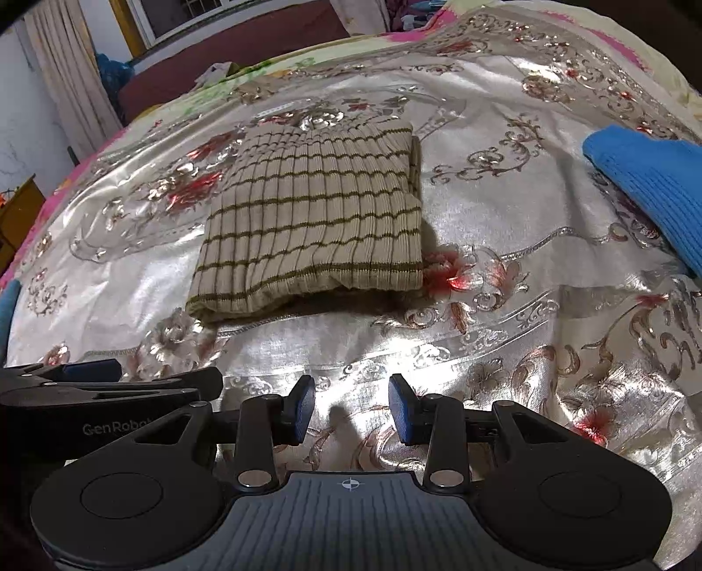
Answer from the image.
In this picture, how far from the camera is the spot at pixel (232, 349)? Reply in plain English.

I'd say 21.4 cm.

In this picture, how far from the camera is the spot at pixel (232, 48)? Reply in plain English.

I'd say 144.0 cm.

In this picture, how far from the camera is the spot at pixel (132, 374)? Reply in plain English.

I'd say 21.5 cm.

